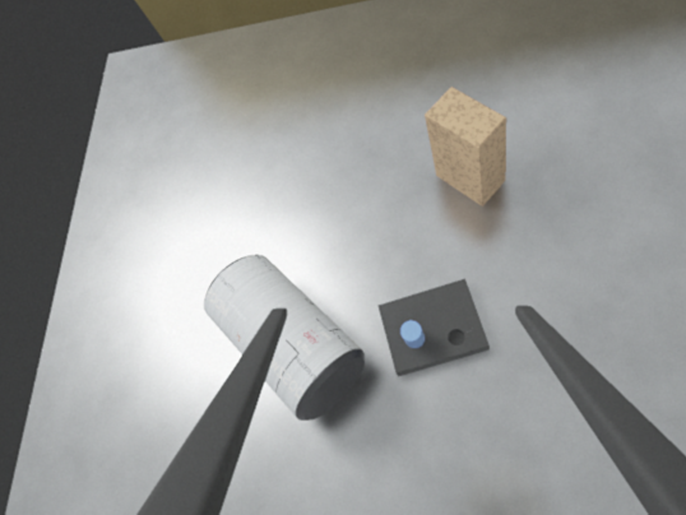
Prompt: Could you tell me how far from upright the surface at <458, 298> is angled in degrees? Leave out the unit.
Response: 90

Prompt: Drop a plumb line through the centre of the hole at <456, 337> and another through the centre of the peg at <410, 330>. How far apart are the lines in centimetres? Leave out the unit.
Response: 3.1

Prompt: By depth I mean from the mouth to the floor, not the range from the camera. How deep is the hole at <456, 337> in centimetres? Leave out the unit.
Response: 0.6

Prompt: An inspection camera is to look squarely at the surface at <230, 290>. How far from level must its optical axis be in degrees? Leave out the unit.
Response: 82

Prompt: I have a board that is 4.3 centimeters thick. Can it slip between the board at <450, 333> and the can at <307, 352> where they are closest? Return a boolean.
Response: False

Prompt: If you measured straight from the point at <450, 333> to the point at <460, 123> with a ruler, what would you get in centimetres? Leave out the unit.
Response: 15.9

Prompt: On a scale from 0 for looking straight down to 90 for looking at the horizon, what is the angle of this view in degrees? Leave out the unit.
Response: 27

